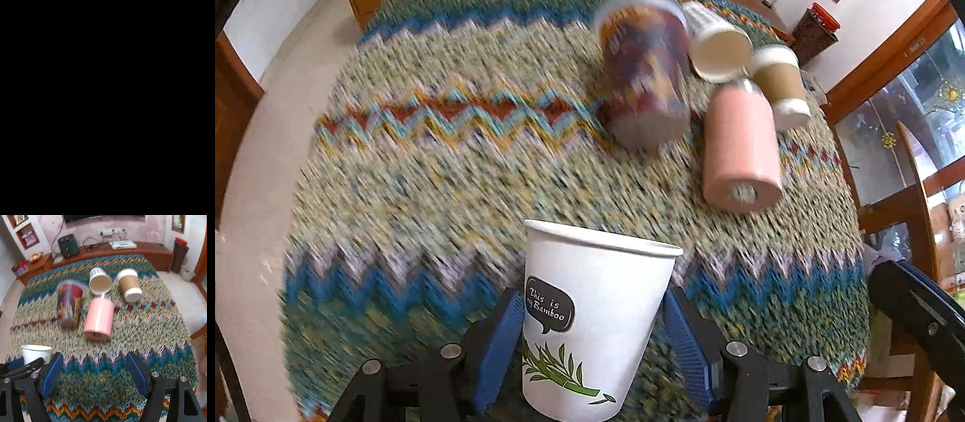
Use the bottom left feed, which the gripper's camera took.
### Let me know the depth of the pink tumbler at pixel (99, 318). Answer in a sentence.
The depth of the pink tumbler at pixel (99, 318) is 234 millimetres.

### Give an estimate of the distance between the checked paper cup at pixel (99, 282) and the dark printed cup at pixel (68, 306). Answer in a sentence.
The direct distance between the checked paper cup at pixel (99, 282) and the dark printed cup at pixel (68, 306) works out to 121 millimetres.

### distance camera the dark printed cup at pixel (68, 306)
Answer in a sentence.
Relative to the camera, the dark printed cup at pixel (68, 306) sits at a depth of 257 millimetres.

